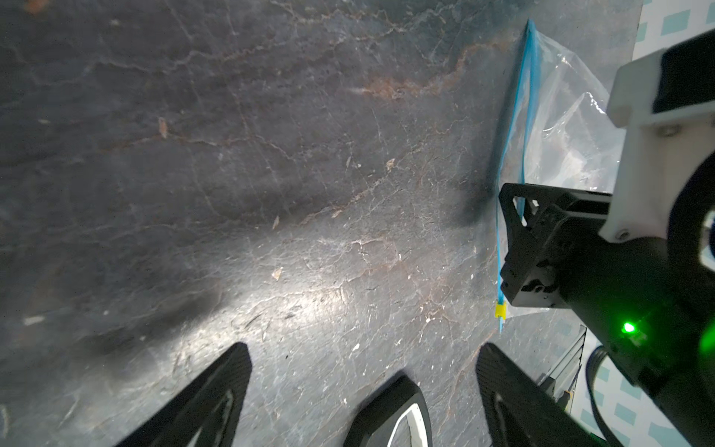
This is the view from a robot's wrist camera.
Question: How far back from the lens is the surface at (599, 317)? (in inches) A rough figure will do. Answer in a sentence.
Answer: Seen from the camera, the surface at (599, 317) lies at a depth of 5 in.

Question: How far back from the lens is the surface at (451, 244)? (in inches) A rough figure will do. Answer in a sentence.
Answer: Seen from the camera, the surface at (451, 244) lies at a depth of 8 in.

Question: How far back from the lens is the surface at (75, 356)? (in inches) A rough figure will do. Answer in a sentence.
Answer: Seen from the camera, the surface at (75, 356) lies at a depth of 3 in.

